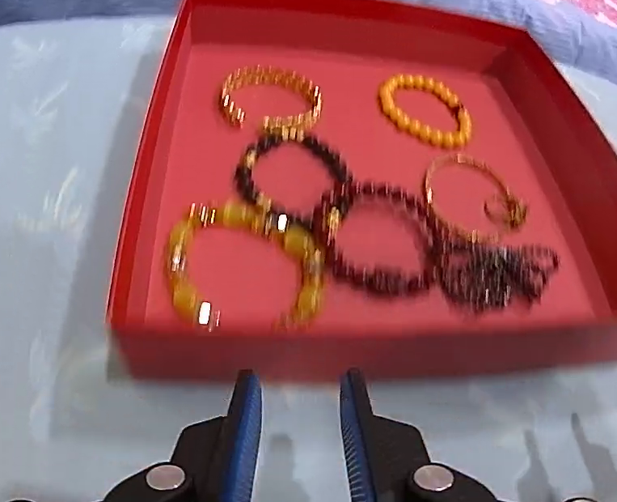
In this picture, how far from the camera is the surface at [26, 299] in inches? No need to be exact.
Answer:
Its depth is about 7 inches.
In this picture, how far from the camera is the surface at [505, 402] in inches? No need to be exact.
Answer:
Its depth is about 8 inches.
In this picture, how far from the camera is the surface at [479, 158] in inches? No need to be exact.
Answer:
Its depth is about 11 inches.
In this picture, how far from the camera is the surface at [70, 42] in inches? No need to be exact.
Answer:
Its depth is about 12 inches.
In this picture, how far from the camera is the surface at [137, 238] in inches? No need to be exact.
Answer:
Its depth is about 7 inches.
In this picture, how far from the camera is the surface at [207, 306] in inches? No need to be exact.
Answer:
Its depth is about 8 inches.
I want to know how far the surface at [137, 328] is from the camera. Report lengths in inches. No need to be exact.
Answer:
It's roughly 5 inches from the lens.
